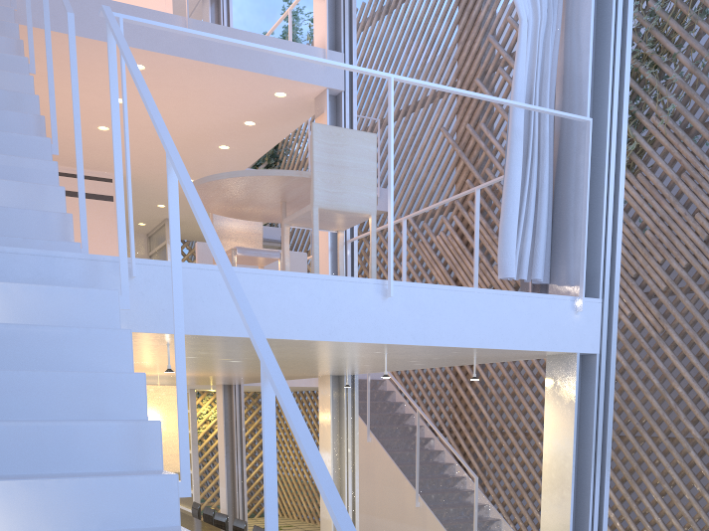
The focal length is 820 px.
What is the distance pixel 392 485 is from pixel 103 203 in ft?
8.55

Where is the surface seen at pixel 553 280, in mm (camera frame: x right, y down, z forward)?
(627, 48, 2701)

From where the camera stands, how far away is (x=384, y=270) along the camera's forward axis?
674 cm

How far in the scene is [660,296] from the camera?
176 inches

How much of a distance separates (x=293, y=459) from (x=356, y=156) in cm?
572

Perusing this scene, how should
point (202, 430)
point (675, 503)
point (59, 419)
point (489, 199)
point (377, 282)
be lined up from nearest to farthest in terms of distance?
1. point (59, 419)
2. point (377, 282)
3. point (675, 503)
4. point (489, 199)
5. point (202, 430)

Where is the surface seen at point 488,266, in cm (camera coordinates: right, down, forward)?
(88, 2, 568)

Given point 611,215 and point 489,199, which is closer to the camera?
point 611,215

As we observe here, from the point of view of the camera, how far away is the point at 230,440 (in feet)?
19.3

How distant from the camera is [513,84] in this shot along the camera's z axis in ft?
8.85

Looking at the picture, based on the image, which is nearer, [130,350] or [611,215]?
[130,350]

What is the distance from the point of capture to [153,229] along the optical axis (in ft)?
24.7

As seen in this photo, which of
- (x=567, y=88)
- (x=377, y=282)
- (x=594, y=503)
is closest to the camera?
(x=377, y=282)

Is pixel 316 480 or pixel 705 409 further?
pixel 705 409

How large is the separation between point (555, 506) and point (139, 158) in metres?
3.85

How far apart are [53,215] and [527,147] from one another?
1.38m

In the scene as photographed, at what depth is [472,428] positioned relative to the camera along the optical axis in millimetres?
5615

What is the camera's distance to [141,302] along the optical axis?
2003mm

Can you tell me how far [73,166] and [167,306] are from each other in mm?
4025

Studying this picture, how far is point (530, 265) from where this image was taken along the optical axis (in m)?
2.69

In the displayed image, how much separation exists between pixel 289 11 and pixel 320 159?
2.97 m

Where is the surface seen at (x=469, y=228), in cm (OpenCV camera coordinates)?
(80, -23, 604)

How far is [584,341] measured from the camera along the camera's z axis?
8.42 feet
